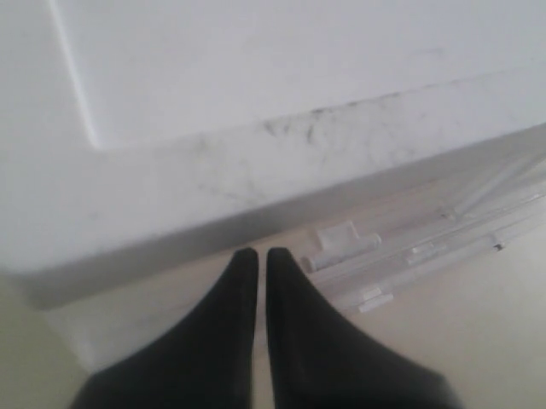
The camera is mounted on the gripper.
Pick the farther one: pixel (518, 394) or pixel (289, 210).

pixel (518, 394)

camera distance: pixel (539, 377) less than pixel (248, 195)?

no

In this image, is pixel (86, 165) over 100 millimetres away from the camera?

no

